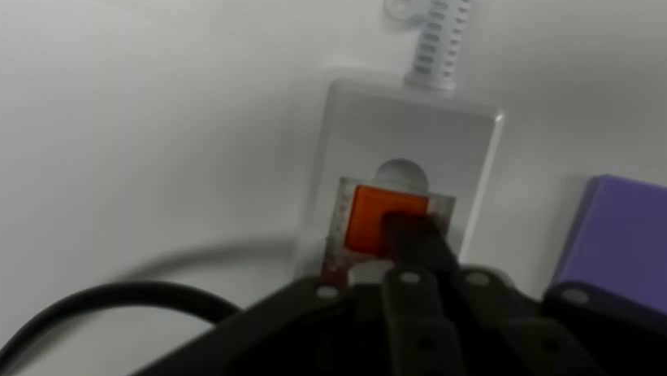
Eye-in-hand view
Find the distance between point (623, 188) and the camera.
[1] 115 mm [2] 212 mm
2
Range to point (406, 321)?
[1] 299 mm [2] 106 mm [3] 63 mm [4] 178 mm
2
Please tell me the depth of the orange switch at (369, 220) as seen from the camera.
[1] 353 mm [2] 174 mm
2
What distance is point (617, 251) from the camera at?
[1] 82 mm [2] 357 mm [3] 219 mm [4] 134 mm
3
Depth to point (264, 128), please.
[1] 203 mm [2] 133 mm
1
